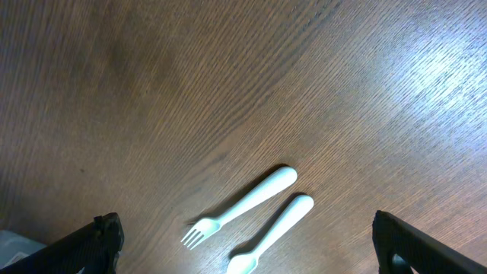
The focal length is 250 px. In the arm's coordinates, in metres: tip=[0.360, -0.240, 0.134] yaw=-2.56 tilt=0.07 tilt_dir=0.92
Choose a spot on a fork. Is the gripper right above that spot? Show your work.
Fork: at (281, 179)
Going straight down, the gripper lands at: (252, 106)
Error right in the picture ≈ 0.032 m
Error up in the picture ≈ -0.074 m
Picture right, in the arm's axes = (cos(yaw), sin(yaw)) = (cos(-2.56), sin(-2.56)) = (-0.836, -0.549)
Picture up, in the arm's axes = (-sin(yaw), cos(yaw)) = (0.549, -0.836)
Move = error right · picture right + error up · picture up = 0.032 · (-0.836, -0.549) + (-0.074) · (0.549, -0.836) = (-0.067, 0.044) m
Target = tip + move = (0.360, -0.240) + (-0.067, 0.044) = (0.293, -0.196) m
Length of the move = √((-0.067)² + 0.044²) = 0.080 m
Lined up (within 0.02 m)? 0.080 ≥ 0.02, so no
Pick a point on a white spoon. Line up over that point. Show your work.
White spoon: at (290, 215)
Going straight down, the gripper lands at: (252, 106)
Error right in the picture ≈ 0.045 m
Error up in the picture ≈ -0.121 m
Picture right, in the arm's axes = (cos(yaw), sin(yaw)) = (cos(-2.56), sin(-2.56)) = (-0.836, -0.549)
Picture up, in the arm's axes = (-sin(yaw), cos(yaw)) = (0.549, -0.836)
Move = error right · picture right + error up · picture up = 0.045 · (-0.836, -0.549) + (-0.121) · (0.549, -0.836) = (-0.104, 0.076) m
Target = tip + move = (0.360, -0.240) + (-0.104, 0.076) = (0.256, -0.164) m
Length of the move = √((-0.104)² + 0.076²) = 0.129 m
Already lined up (within 0.02 m)? 0.129 ≥ 0.02, so no
